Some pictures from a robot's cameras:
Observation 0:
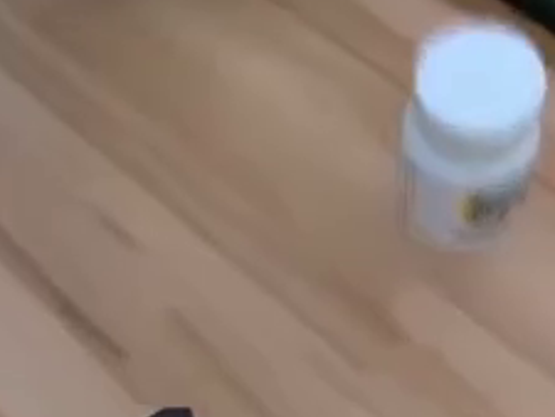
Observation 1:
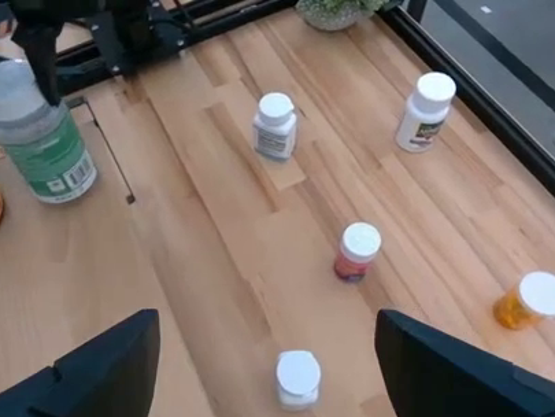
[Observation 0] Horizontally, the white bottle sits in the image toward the right.
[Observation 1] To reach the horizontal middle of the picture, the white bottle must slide left.
